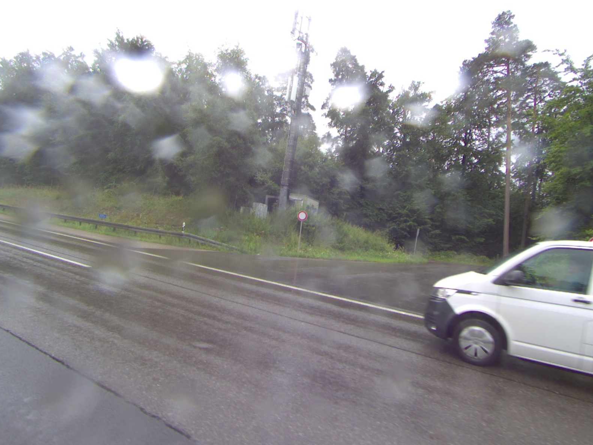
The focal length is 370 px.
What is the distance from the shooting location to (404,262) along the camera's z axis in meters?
27.3

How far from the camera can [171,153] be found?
30.5m

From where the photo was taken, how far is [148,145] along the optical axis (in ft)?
107

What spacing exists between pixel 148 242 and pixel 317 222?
450 inches

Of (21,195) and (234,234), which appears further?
(21,195)

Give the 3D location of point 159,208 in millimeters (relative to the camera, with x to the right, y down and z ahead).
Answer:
(-9460, -948, 25717)

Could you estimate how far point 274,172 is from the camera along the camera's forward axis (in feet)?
135

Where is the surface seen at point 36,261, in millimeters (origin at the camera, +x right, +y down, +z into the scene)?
(-6370, 924, 9199)

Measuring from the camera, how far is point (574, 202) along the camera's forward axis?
17804 millimetres

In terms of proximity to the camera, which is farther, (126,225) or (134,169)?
(134,169)

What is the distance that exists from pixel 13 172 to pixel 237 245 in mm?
47568

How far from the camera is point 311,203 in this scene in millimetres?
33887

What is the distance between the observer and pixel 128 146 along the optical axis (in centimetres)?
3261

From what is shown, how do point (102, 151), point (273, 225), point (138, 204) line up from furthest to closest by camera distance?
1. point (102, 151)
2. point (138, 204)
3. point (273, 225)

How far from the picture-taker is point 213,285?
29.0 ft

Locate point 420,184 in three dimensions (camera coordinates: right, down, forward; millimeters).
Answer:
(16021, -4703, 47516)

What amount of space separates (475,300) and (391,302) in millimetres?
4659

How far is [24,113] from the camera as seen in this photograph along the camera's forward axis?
49668 millimetres

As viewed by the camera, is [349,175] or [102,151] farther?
[349,175]

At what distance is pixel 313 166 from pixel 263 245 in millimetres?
20667

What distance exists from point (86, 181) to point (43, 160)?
8.95 meters

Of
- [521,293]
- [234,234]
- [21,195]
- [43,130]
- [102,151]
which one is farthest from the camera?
[43,130]

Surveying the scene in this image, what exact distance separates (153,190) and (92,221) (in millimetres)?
7975
